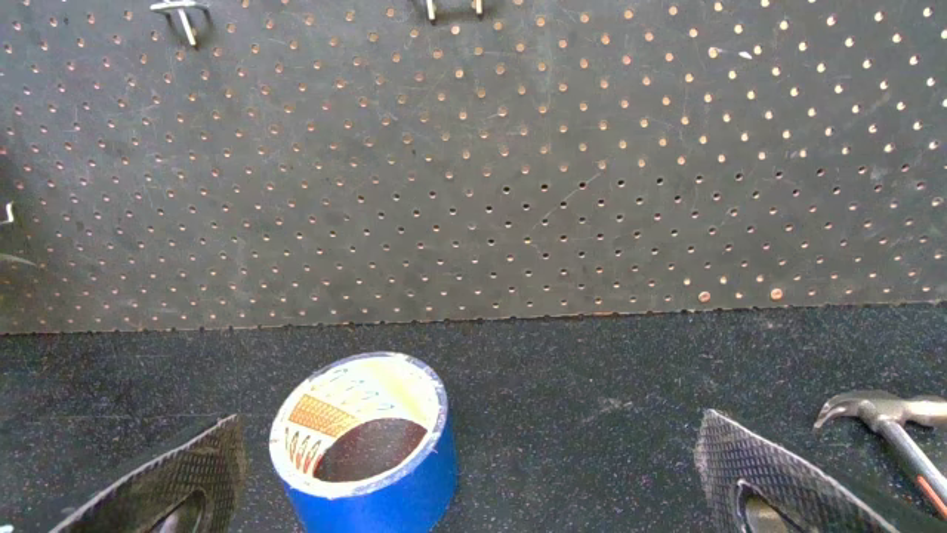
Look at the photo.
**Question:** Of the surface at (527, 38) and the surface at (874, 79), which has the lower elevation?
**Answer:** The surface at (874, 79)

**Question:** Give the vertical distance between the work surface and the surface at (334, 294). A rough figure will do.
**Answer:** About 3 centimetres

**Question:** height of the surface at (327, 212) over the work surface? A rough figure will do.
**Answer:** About 9 centimetres

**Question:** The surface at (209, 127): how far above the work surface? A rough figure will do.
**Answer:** About 16 centimetres

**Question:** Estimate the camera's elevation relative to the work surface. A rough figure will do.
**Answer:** About 23 centimetres

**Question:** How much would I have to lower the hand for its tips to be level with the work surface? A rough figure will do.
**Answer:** About 15 centimetres

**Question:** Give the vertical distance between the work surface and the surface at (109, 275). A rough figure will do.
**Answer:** About 5 centimetres

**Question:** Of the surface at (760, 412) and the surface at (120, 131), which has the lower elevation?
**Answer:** The surface at (760, 412)

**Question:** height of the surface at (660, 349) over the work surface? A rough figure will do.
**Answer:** About 0 centimetres

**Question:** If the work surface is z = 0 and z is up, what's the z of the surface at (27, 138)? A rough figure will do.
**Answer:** About 16 centimetres

